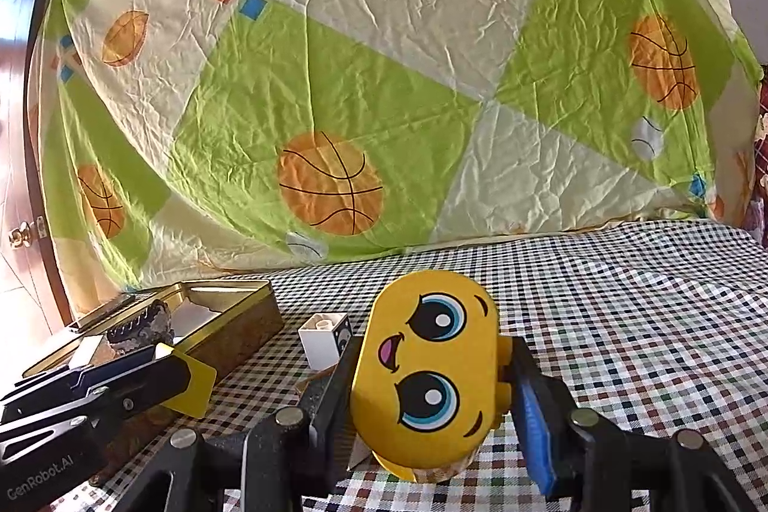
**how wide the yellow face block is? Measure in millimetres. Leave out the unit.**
41

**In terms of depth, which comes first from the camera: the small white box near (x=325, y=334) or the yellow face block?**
yellow face block

